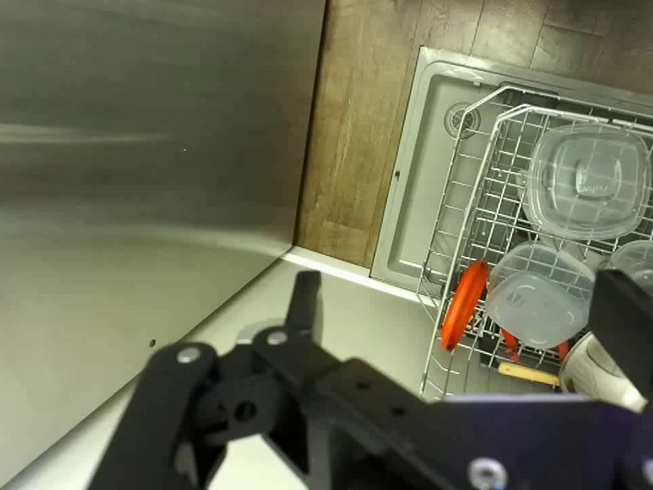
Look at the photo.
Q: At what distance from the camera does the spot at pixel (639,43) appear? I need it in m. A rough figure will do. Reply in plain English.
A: The distance between the lens and the spot at pixel (639,43) is 0.96 meters.
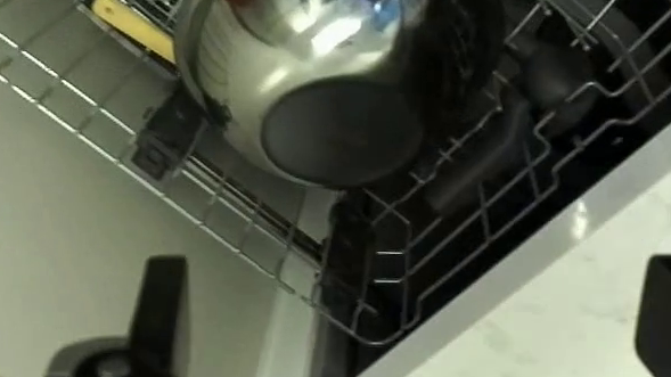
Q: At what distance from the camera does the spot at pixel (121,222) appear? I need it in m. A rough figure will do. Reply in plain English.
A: The distance between the lens and the spot at pixel (121,222) is 0.81 meters.
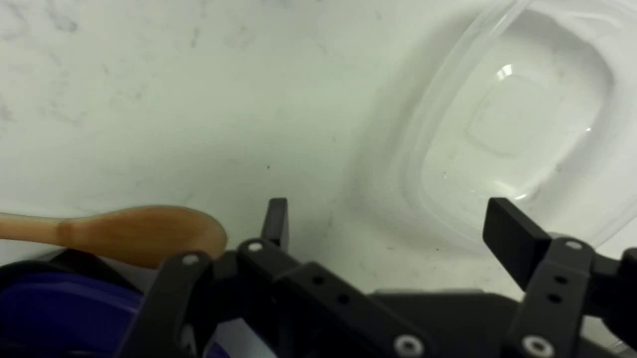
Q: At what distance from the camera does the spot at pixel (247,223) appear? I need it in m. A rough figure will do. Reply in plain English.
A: The distance between the lens and the spot at pixel (247,223) is 0.29 meters.
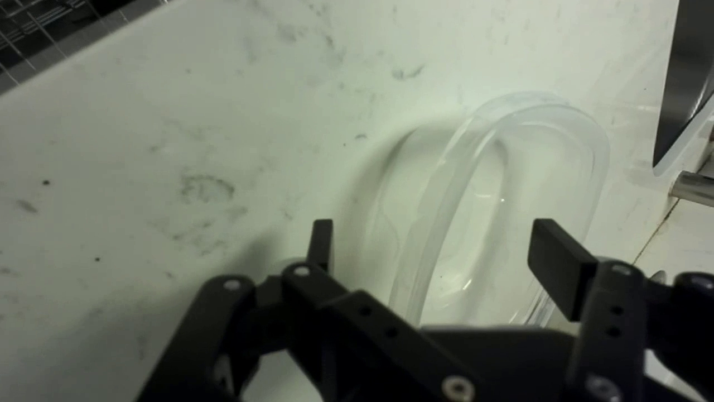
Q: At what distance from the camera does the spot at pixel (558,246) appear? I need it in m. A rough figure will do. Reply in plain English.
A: The distance between the lens and the spot at pixel (558,246) is 0.14 meters.
